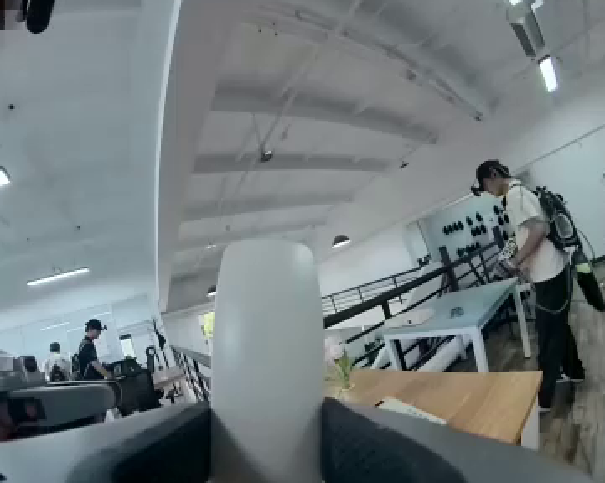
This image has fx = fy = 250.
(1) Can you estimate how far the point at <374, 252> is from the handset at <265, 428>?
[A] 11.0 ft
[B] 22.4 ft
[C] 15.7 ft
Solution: [B] 22.4 ft
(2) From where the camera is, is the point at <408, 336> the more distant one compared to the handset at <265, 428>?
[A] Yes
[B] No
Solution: [A] Yes
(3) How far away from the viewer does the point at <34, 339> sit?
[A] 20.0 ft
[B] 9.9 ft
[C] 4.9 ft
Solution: [B] 9.9 ft
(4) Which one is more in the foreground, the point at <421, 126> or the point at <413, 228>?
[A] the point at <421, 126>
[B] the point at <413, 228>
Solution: [A] the point at <421, 126>
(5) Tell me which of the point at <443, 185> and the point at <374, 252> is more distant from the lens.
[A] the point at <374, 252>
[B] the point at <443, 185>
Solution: [A] the point at <374, 252>
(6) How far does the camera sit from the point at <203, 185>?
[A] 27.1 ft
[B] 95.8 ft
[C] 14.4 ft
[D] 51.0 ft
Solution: [C] 14.4 ft
